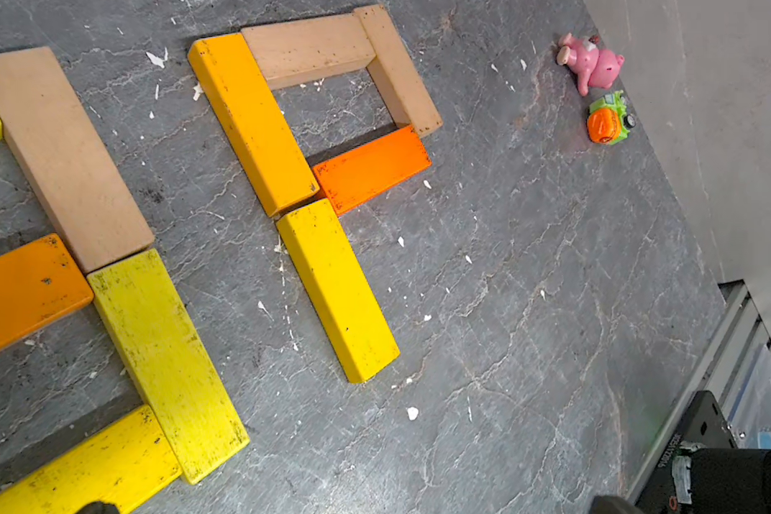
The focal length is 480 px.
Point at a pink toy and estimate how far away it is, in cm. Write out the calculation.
Position in the image: (593, 62)
Edge pixels: (559, 43), (612, 83)
Size in the image = sqrt((612 - 559)^2 + (83 - 43)^2) = 66 px
Actual size ≈ 6.5 cm
Distance from the camera = focal length * actual size / size in the image = 480 * 6.5 / 66 = 47.3 cm
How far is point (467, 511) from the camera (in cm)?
27.9
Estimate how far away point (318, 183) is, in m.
0.268
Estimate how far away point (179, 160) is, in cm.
23.8
